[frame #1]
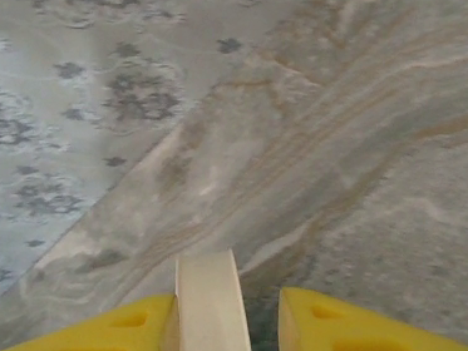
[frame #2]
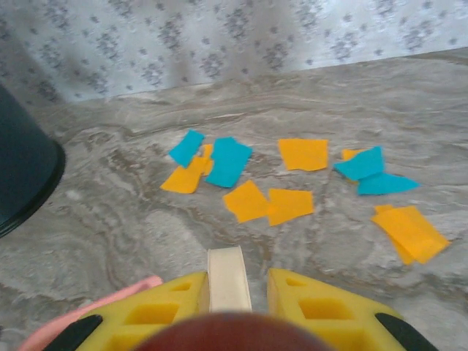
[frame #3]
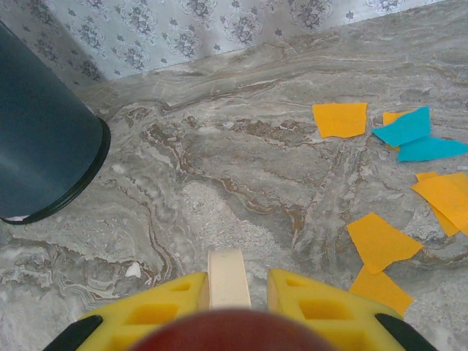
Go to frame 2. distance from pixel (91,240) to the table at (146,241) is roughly 8 centimetres
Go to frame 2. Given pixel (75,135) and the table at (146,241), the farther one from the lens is pixel (75,135).
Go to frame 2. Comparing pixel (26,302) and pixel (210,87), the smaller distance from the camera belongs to pixel (26,302).
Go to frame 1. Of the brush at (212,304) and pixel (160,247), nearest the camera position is the brush at (212,304).
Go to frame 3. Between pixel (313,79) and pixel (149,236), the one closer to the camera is pixel (149,236).
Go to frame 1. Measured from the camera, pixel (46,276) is 39 centimetres away.
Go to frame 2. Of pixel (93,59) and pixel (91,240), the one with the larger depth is pixel (93,59).
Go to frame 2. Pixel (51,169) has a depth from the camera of 43 centimetres.
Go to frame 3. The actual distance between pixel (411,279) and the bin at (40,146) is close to 46 centimetres.
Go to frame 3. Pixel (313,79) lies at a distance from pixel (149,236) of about 32 centimetres.
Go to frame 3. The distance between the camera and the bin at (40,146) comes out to 39 centimetres.
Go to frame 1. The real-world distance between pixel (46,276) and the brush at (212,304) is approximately 32 centimetres.
